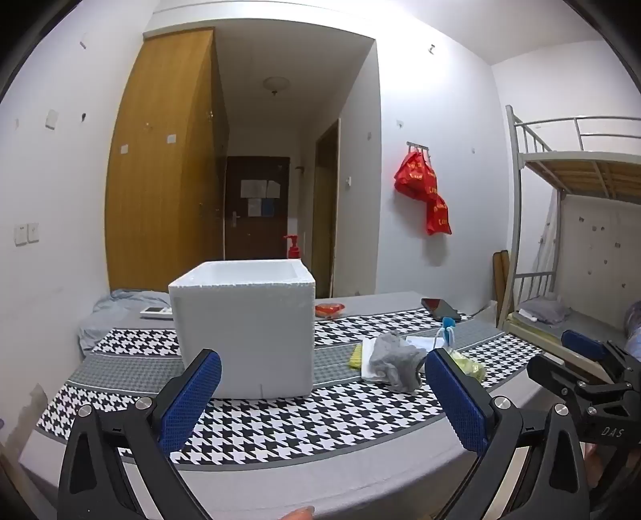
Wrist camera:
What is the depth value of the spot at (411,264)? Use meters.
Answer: 1.685 m.
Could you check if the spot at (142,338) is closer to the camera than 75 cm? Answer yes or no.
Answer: Yes.
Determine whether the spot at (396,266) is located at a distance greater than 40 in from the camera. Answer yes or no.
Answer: Yes.
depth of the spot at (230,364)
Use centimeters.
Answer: 27.5 cm.
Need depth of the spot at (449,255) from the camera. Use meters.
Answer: 1.779 m.
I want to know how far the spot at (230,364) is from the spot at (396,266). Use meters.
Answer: 1.525 m.
